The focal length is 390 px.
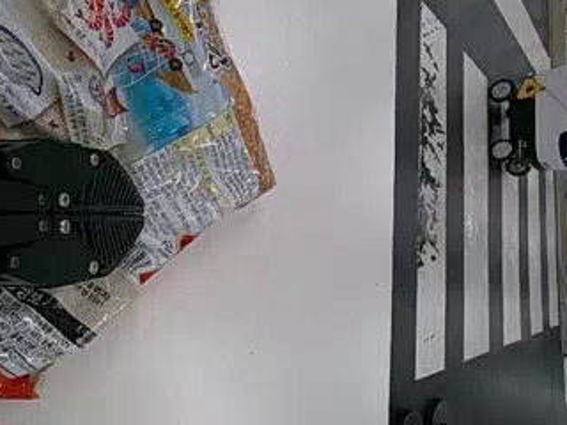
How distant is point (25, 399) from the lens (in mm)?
178

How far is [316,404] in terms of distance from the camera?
339mm

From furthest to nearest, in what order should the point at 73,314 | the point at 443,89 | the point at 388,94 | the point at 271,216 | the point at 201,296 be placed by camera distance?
the point at 443,89
the point at 388,94
the point at 271,216
the point at 201,296
the point at 73,314

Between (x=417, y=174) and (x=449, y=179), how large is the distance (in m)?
0.47

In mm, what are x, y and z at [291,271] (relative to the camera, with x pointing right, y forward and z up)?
(6, 324, -50)

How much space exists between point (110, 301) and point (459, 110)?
3.03 metres

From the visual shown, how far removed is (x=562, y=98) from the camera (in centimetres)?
299.9

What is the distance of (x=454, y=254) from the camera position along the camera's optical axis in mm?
2611

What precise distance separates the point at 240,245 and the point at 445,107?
105.78 inches

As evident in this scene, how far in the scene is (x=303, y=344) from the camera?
0.33 meters

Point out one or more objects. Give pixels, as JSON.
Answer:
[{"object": "snack bag", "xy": [170, 177]}]

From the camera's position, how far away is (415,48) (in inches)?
91.28

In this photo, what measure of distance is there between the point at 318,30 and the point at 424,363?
2242 millimetres

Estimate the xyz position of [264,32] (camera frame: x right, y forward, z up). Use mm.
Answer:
(-16, 316, 149)

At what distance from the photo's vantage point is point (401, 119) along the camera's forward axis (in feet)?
7.02

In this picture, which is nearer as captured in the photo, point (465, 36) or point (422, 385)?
point (422, 385)

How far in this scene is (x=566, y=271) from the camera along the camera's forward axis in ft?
17.80

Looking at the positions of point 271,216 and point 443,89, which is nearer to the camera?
point 271,216
